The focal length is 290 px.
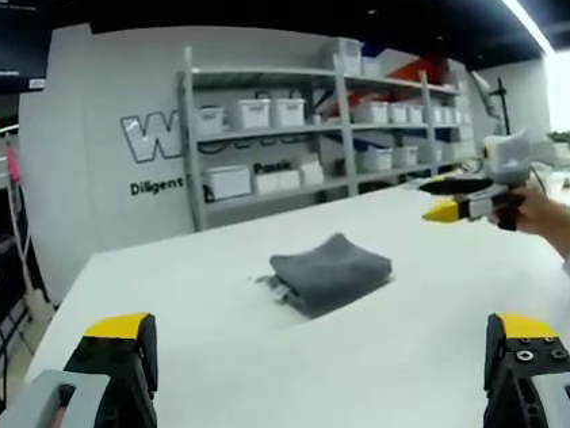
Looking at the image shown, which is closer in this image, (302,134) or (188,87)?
(188,87)

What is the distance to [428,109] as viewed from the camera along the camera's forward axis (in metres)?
3.287

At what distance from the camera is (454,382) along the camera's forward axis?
231 millimetres

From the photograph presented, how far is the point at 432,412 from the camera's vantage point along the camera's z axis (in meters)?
0.203

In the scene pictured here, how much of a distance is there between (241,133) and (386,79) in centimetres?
196.9

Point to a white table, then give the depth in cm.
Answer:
(285, 409), 25.5 cm

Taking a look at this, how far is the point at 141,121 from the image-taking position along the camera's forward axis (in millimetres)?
2417

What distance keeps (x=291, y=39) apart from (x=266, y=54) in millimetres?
443

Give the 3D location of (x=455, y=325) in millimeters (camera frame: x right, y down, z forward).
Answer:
(231, 161, 327)

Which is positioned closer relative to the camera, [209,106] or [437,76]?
[209,106]

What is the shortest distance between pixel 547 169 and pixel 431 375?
3.628 feet

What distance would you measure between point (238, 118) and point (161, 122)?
848mm

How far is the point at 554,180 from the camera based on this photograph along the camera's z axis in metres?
0.995

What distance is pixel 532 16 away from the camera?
2.186 metres

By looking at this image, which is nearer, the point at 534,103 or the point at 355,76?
the point at 355,76

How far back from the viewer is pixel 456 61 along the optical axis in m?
4.233

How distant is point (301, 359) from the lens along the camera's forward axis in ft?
1.110

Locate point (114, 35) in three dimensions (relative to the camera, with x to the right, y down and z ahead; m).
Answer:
(-1.787, -1.710, 2.103)
